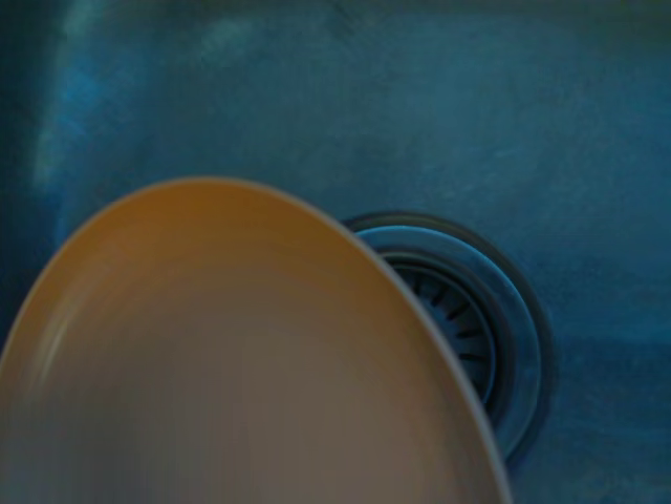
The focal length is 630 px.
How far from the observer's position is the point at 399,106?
11.81 inches

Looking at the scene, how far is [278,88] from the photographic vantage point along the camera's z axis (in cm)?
31.4

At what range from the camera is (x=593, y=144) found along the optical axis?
0.921 feet

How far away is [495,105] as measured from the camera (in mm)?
290

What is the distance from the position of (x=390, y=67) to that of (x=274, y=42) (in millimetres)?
61

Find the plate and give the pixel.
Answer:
(232, 368)

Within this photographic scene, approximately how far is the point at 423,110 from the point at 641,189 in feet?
0.336

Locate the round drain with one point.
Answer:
[477,320]

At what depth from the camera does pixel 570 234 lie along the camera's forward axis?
0.281m

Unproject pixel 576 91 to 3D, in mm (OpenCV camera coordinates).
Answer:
(104, -73, 283)

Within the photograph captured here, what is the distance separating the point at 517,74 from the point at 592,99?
35mm

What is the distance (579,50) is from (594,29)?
11 mm

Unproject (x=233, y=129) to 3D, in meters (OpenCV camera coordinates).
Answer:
(-0.056, -0.064, 0.318)

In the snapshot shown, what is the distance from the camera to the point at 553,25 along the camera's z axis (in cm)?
28.6

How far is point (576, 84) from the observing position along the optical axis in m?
0.283

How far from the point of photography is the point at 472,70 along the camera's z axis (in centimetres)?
29.3
